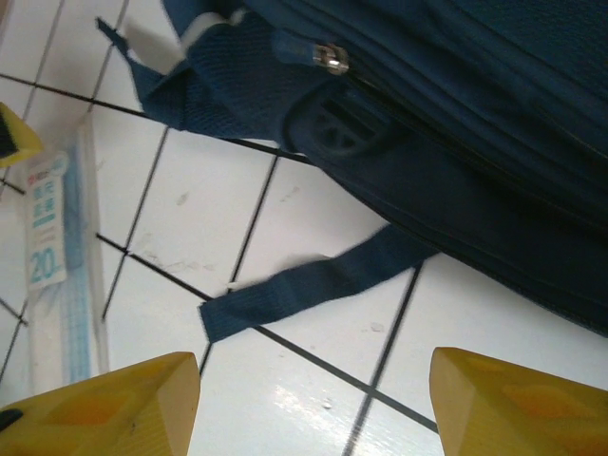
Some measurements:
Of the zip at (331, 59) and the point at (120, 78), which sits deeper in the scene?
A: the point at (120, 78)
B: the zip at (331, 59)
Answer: A
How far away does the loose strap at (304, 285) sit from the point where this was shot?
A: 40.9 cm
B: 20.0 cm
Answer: B
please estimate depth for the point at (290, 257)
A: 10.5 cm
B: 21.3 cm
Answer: B
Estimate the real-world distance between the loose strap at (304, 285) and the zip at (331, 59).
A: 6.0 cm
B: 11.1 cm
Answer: B
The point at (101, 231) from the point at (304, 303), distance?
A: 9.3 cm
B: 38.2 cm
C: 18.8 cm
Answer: C
